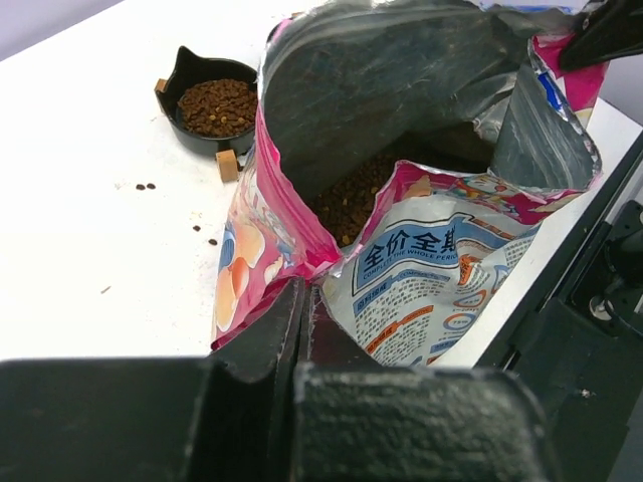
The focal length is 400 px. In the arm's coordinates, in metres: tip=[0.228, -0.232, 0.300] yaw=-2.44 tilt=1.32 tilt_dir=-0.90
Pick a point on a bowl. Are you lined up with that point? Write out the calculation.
Bowl: at (193, 69)
Spot straight below the gripper: (283, 377)
Error right in the image: about -0.130 m
Error up in the image: about 0.352 m
Image right, in the arm's axes = (cos(yaw), sin(yaw)) = (cos(-2.44), sin(-2.44)) = (-0.764, -0.645)
Image up, in the arm's axes = (-sin(yaw), cos(yaw)) = (0.645, -0.764)
Move = error right * image right + error up * image up = -0.130 * (-0.764, -0.645) + 0.352 * (0.645, -0.764) = (0.326, -0.185) m
New position = tip + move = (0.228, -0.232) + (0.326, -0.185) = (0.554, -0.417) m
Distance to move = sqrt(0.326^2 + (-0.185)^2) = 0.375 m
Lined up (within 0.02 m)? 0.375 >= 0.02, so no
